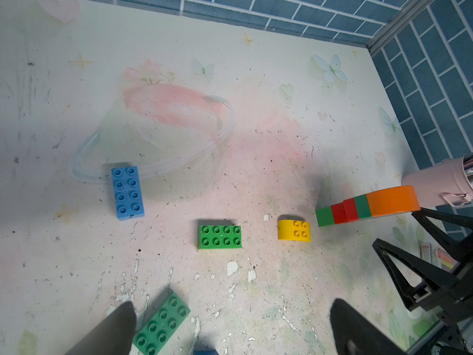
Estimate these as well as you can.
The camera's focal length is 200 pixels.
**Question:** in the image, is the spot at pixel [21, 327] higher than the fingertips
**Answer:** no

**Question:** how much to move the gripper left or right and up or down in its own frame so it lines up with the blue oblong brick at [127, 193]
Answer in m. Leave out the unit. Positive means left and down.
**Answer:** 0.138, 0.034

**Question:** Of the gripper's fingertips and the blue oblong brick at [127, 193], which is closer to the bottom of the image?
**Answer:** the gripper's fingertips

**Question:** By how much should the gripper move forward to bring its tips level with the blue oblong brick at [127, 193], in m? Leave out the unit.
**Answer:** 0.169

